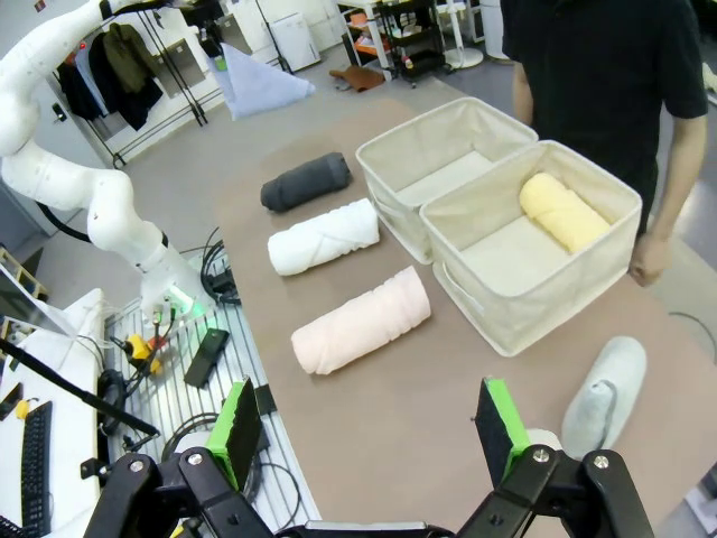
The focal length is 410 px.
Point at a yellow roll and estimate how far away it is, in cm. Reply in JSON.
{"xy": [549, 204], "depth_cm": 61.6}
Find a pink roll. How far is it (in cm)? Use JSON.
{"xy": [374, 318], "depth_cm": 59.0}
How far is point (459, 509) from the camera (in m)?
0.450
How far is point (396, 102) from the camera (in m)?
1.098
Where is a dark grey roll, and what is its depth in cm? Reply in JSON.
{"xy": [322, 176], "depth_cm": 87.4}
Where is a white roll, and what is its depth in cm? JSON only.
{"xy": [344, 230], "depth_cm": 73.1}
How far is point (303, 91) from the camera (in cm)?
83.4
